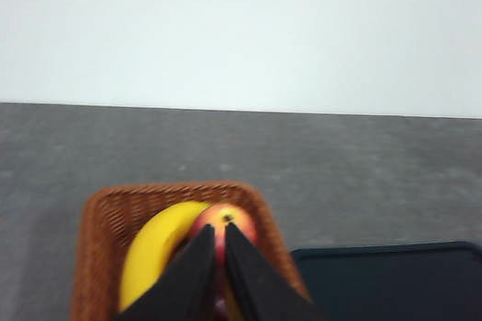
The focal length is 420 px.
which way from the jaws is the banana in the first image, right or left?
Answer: left
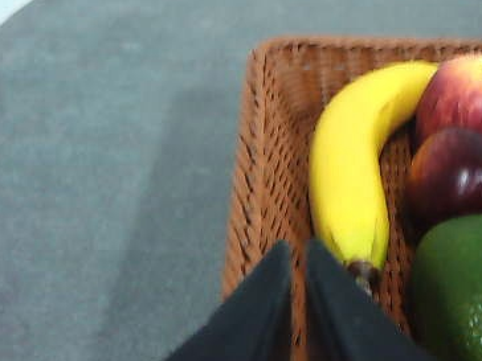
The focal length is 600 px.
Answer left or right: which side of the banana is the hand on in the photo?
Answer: left
